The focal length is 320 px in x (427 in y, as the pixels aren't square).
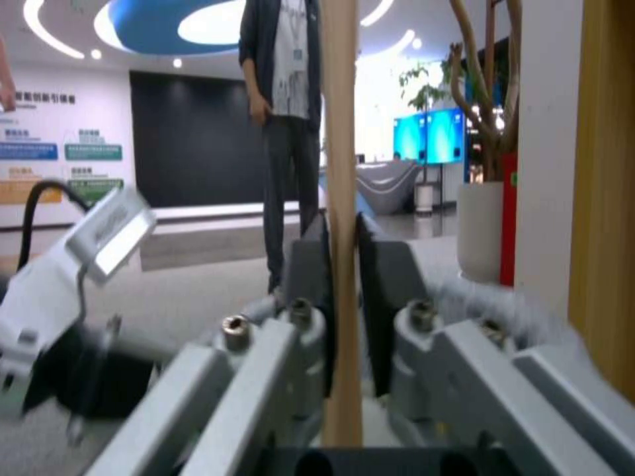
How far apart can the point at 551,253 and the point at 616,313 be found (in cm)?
76.2

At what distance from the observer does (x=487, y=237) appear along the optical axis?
153.0 centimetres

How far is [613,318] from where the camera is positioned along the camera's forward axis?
428 mm

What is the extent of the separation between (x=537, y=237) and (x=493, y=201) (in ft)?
1.27

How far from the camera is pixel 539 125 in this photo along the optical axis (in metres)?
1.09

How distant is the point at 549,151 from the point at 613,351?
803 millimetres

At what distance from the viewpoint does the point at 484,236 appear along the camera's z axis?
5.068 feet

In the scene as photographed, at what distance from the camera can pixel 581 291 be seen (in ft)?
1.42

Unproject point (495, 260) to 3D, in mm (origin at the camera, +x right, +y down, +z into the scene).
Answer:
(841, 94, 1518)

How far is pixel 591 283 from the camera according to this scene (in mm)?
426

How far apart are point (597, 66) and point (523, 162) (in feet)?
2.83

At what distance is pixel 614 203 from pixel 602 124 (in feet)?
0.26

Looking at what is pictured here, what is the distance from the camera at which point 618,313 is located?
42.8 centimetres

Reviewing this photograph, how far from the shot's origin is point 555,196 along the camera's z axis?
3.464ft

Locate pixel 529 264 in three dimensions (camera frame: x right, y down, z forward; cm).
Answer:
(76.9, 8.3, 115.9)

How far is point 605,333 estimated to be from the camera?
0.43 metres

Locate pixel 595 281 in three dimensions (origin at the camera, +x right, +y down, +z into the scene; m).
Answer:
(0.371, 0.047, 0.424)
